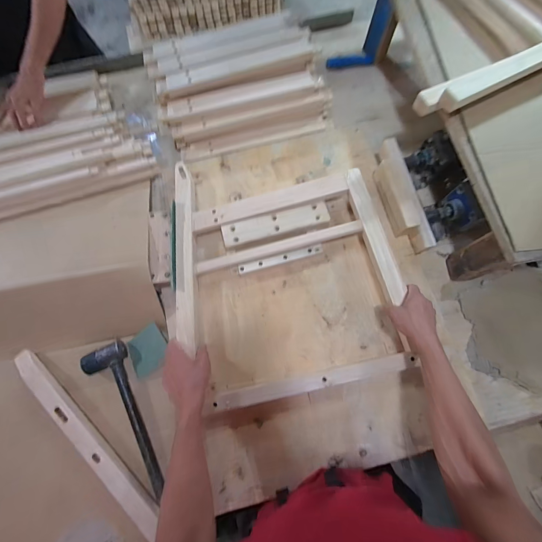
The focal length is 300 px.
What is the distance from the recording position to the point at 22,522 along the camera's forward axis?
0.668m

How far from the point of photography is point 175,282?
25.95 inches

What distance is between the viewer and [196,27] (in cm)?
179.1

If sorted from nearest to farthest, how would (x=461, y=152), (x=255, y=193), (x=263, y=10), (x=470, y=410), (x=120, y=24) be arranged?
(x=470, y=410)
(x=461, y=152)
(x=255, y=193)
(x=263, y=10)
(x=120, y=24)

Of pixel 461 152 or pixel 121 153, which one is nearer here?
pixel 461 152

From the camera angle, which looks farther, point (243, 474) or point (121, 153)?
point (121, 153)

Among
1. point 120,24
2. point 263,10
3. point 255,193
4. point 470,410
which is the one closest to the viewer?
point 470,410

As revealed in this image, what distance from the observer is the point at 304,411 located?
62.5 cm

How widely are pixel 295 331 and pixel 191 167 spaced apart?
503 millimetres

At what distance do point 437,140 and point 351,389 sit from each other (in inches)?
24.51

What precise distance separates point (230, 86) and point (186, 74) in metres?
0.110

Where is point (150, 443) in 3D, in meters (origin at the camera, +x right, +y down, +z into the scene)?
(-0.253, 0.359, 0.640)

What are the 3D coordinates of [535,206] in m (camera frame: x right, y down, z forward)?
(0.552, -0.136, 0.604)

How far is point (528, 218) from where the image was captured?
60.1 centimetres

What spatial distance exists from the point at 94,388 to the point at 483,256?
2.932 ft

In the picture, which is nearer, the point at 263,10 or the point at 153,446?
the point at 153,446

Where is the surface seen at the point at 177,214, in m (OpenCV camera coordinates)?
(-0.223, -0.137, 0.705)

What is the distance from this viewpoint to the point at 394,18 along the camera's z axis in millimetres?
735

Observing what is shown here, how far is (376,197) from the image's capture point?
744 millimetres

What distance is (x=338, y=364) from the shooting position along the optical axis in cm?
65.0

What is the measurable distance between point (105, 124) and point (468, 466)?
0.994 m

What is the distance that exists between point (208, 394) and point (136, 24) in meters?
2.249

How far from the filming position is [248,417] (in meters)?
0.617
